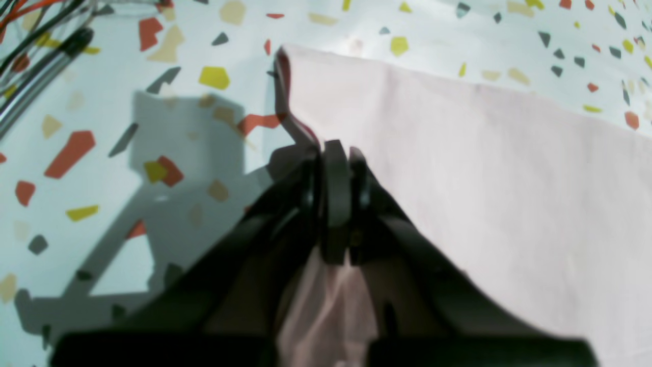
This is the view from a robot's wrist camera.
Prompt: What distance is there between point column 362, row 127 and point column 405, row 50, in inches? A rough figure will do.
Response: About 2 inches.

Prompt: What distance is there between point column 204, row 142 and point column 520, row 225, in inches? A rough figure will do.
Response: About 6 inches.

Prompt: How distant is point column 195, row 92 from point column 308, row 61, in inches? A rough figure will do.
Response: About 2 inches.

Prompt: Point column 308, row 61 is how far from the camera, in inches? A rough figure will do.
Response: About 5 inches.

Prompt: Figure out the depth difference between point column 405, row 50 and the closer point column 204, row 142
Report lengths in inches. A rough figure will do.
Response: About 1 inch.

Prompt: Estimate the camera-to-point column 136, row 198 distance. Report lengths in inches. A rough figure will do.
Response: About 4 inches.

